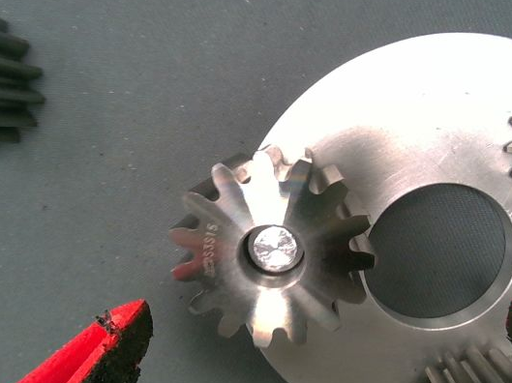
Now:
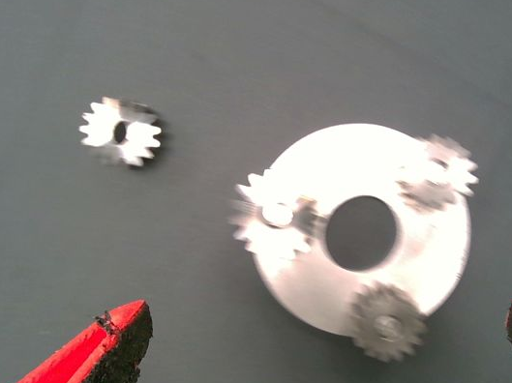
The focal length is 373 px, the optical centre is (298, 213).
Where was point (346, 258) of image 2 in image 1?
[404, 300]
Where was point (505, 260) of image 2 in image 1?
out of view
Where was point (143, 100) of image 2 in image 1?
out of view
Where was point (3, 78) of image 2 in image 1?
out of view
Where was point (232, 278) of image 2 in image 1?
[197, 336]
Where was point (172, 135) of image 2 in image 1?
[48, 73]
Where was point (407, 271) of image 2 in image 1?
out of view
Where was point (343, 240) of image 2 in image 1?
[399, 266]
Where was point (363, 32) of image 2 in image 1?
out of view
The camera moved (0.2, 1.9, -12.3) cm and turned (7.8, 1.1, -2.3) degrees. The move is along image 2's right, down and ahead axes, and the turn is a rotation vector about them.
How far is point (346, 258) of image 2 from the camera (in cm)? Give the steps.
In image 1: (404, 300)
Lens distortion: small
With the camera's turn undone = (404, 300) rotated by (-7.8, -1.1, 2.3) degrees = (396, 359)
Parallax in y = 359 - 258 = 101 px
Pixels from centre = 359 - 213 = 146 px
Depth = (focal length * move down - pixels from centre * move ahead) / parallax = (373 * 1.9 - 146 * (-12.3)) / 101 = (708.7 - (-1795.8)) / 101 = 2504.5 / 101 = 24.8 cm
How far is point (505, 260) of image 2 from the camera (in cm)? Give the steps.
In image 1: out of view, so can't triangulate
Estimated depth: about 25.5 cm
